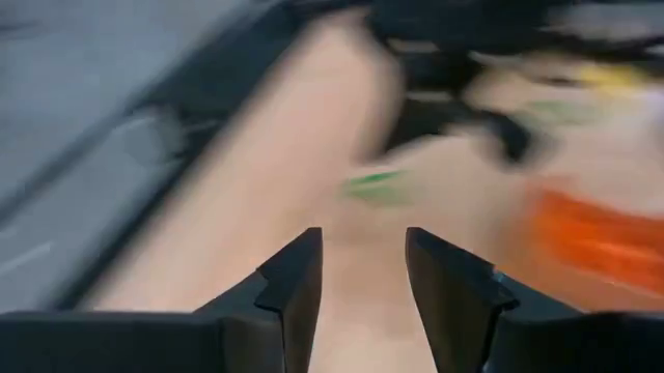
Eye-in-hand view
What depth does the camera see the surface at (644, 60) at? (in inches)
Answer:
around 21 in
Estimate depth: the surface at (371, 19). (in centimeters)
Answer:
around 26 cm
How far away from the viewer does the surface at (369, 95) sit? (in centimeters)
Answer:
around 45 cm
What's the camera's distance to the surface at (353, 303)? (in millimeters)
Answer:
around 282 mm
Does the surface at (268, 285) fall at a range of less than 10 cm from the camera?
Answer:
yep
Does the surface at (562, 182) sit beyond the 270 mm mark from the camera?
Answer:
yep
